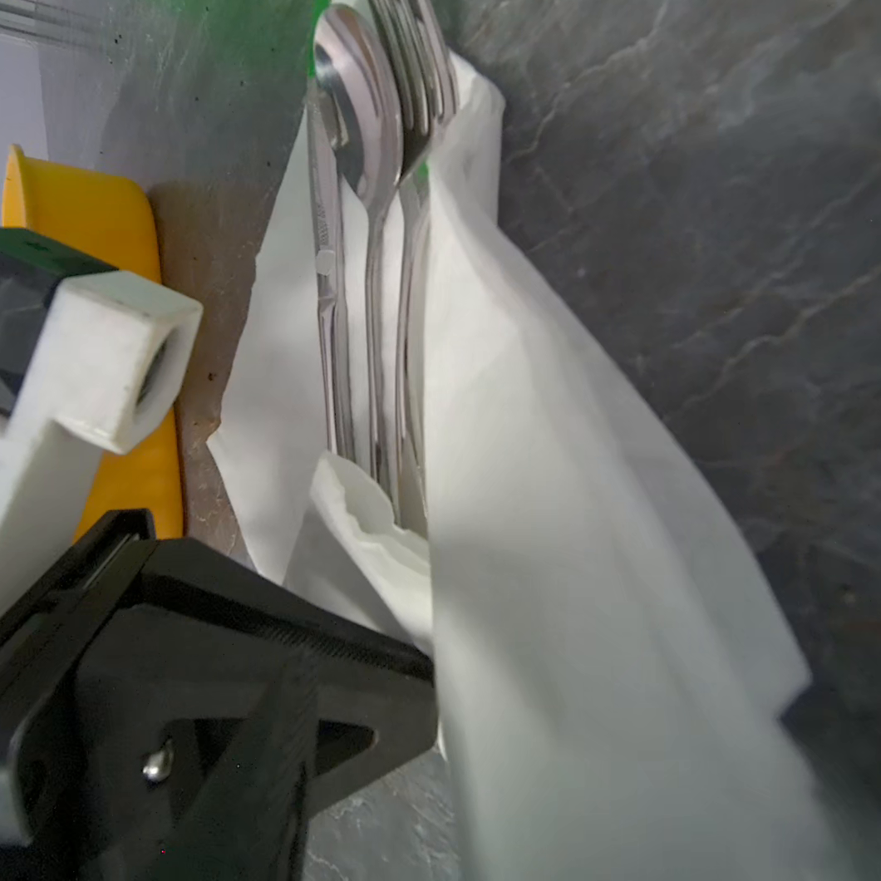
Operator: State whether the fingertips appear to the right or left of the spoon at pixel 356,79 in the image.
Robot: right
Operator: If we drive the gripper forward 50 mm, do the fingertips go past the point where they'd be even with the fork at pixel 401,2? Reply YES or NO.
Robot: NO
